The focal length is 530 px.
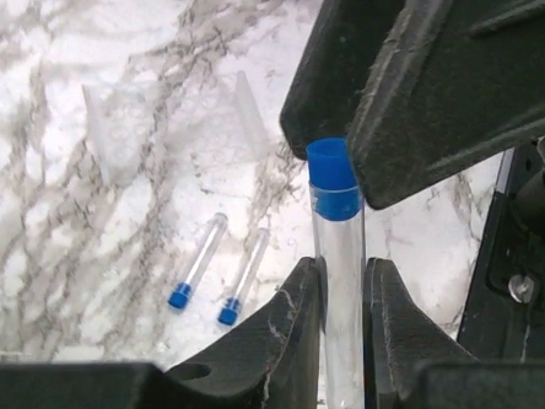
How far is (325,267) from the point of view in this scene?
0.444 feet

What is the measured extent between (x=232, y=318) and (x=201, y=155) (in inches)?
5.85

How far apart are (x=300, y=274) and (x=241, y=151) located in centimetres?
36.7

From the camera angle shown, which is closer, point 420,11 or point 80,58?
point 420,11

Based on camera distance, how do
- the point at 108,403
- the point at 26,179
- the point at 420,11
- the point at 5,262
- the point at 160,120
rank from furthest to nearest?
1. the point at 160,120
2. the point at 26,179
3. the point at 5,262
4. the point at 420,11
5. the point at 108,403

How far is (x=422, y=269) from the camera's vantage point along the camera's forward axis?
46.6 centimetres

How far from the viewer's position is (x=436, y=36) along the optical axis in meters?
0.092

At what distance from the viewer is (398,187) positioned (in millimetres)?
99

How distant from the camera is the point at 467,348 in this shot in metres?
0.436

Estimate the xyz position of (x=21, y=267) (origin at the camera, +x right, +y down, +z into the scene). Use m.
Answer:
(-0.175, 0.045, 0.417)

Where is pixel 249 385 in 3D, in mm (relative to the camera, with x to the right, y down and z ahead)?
(-2, 21, 65)

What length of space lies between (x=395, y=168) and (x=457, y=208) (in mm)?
434

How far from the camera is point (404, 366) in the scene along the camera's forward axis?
74mm

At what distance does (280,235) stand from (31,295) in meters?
0.185

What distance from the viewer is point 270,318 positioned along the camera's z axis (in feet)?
0.328

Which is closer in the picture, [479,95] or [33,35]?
[479,95]

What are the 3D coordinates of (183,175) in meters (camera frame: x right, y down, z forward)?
(-0.072, -0.025, 0.471)

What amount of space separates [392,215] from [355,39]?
14.47 inches

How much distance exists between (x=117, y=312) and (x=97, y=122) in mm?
162

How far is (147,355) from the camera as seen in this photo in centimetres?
40.0

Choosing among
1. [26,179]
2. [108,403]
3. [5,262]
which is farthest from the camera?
[26,179]

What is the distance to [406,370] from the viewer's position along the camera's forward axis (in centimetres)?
7.2

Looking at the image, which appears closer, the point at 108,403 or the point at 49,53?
the point at 108,403
